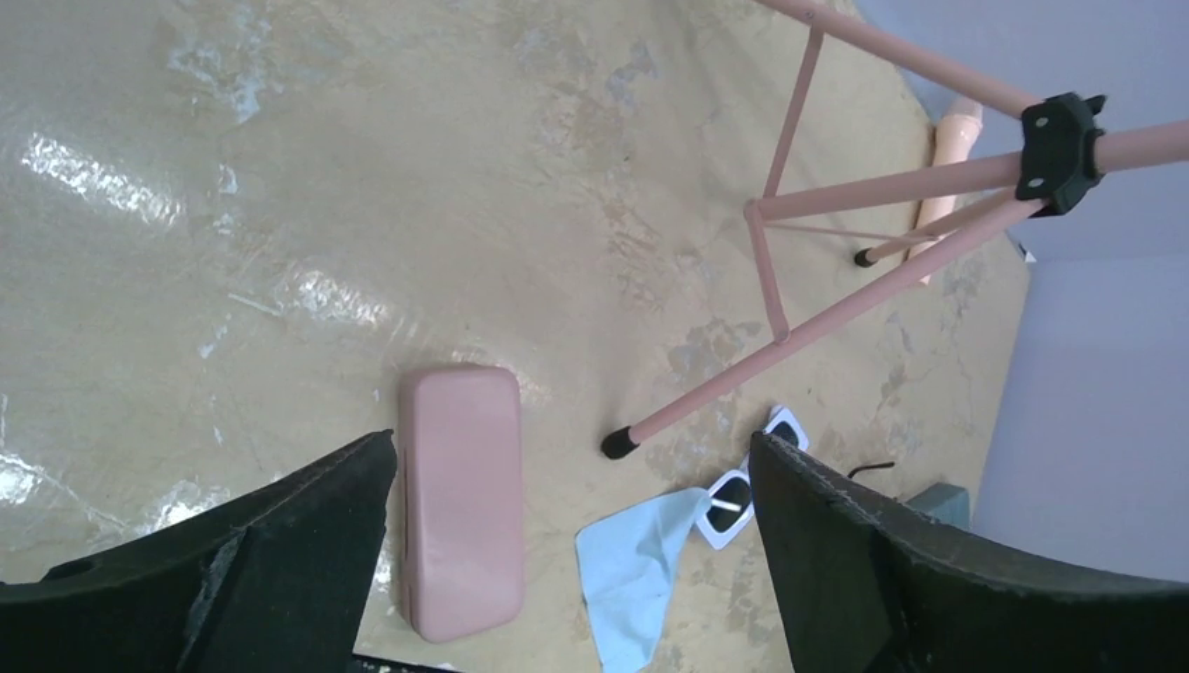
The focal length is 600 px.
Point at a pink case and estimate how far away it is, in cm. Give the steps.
Pixel: (460, 400)
Endpoints: (460, 366), (463, 635)
Size in the image = sqrt((463 - 460)^2 + (635 - 366)^2) = 269 px
Physical size ≈ 16.3 cm
Depth = focal length * physical size / size in the image = 600 * 16.3 / 269 = 36.4 cm
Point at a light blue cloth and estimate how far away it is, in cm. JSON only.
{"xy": [630, 546], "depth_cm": 47.3}
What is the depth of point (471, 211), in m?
0.39
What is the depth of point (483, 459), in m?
0.36
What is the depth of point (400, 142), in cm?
35.9
